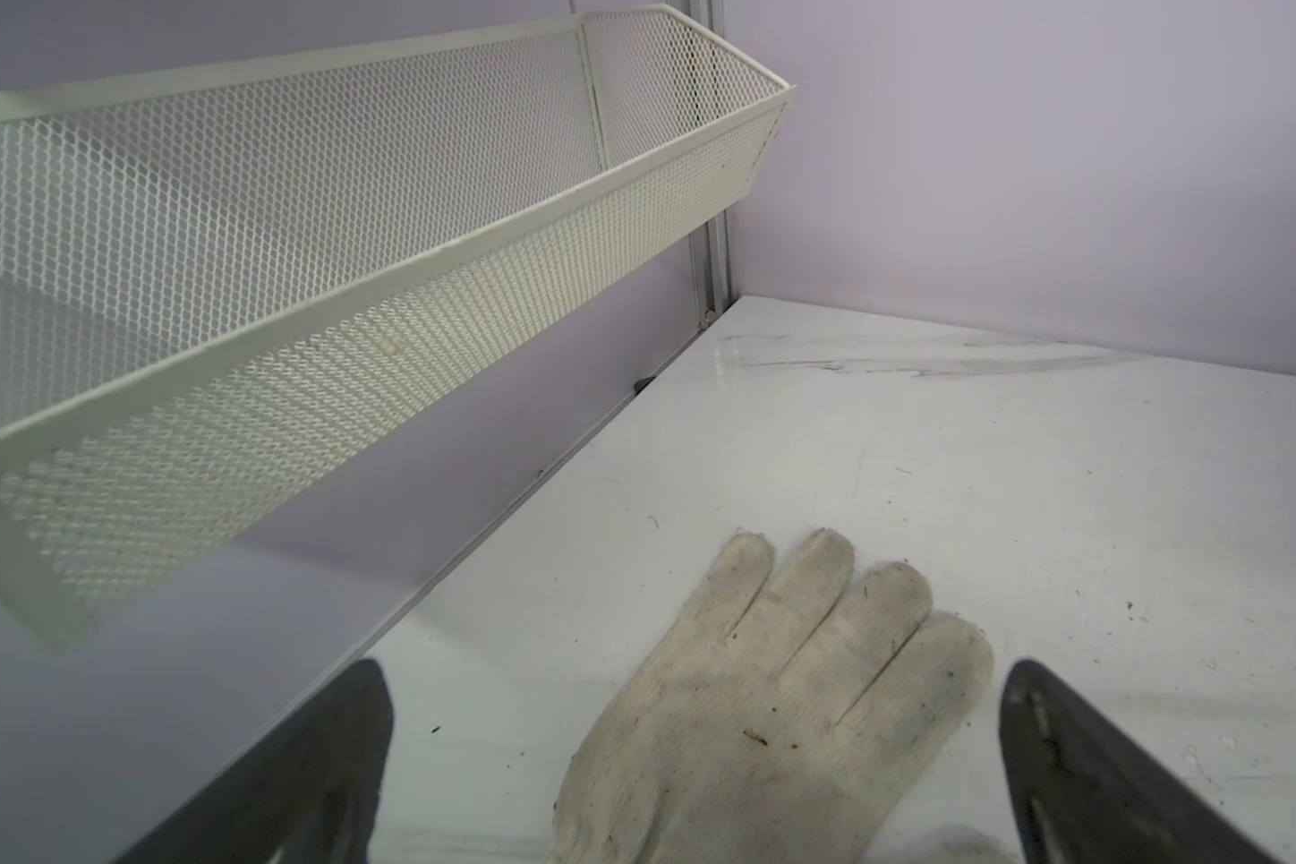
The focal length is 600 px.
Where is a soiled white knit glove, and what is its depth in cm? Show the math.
Location: (749, 759)
Edge pixels: (637, 671), (867, 842)
Apparent size = √((867 - 637)² + (842 - 671)²) = 287 px
True size ≈ 9.9 cm
Depth = focal length × true size / apparent size = 600 × 9.9 / 287 = 20.7 cm
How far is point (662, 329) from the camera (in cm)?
53.8
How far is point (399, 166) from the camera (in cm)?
27.7
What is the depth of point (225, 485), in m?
0.136
